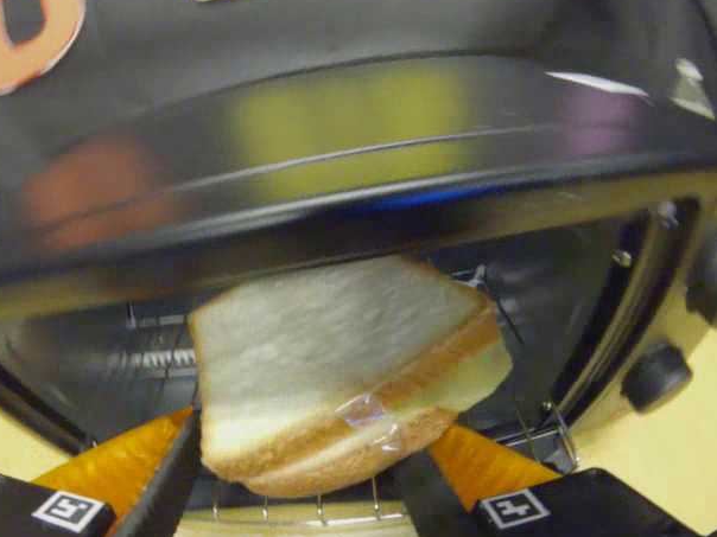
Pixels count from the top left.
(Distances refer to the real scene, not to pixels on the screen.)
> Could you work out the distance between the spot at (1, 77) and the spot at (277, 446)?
~70.4 cm
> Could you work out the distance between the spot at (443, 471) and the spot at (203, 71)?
~52.9 cm
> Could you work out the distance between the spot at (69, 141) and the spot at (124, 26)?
~21.3 cm
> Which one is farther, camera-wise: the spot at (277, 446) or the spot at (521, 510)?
the spot at (277, 446)
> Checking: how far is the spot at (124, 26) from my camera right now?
~35.7 cm
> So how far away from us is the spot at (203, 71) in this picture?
~41.5 cm
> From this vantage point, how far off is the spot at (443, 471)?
~10.0 cm
